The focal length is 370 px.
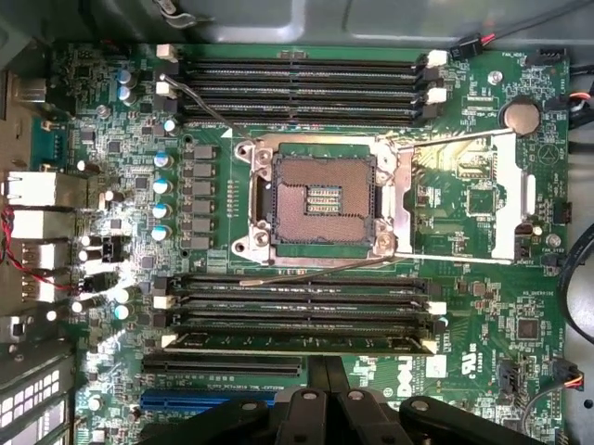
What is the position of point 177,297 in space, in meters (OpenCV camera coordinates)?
(-0.066, 0.039, 0.202)

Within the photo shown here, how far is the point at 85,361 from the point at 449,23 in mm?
277

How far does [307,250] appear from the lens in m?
0.211

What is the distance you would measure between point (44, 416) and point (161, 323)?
7.8cm

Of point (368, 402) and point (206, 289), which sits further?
point (206, 289)

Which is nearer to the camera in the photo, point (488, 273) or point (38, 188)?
point (38, 188)

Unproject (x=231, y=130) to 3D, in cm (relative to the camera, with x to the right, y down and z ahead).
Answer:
(-3.8, -5.6, 21.3)

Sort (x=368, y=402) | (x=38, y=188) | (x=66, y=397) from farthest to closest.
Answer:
(x=66, y=397) > (x=38, y=188) > (x=368, y=402)

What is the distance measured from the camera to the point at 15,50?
162 millimetres

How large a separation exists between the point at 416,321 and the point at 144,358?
15.5 cm

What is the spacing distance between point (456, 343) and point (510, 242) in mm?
79

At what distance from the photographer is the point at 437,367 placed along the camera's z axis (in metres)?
0.211

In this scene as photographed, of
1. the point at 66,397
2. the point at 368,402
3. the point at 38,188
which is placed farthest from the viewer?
the point at 66,397

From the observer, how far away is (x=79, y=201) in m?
0.207

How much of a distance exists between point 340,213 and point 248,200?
0.176 ft

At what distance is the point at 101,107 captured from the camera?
21.0 centimetres

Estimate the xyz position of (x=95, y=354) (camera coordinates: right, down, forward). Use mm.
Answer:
(-118, 75, 213)

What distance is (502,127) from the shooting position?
0.211 m

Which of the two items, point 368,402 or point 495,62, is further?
point 495,62

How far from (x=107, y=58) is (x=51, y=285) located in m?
0.134

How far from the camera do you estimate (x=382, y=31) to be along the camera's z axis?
0.200m

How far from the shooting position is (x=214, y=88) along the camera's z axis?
0.212 m

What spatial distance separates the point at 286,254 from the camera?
0.695 ft
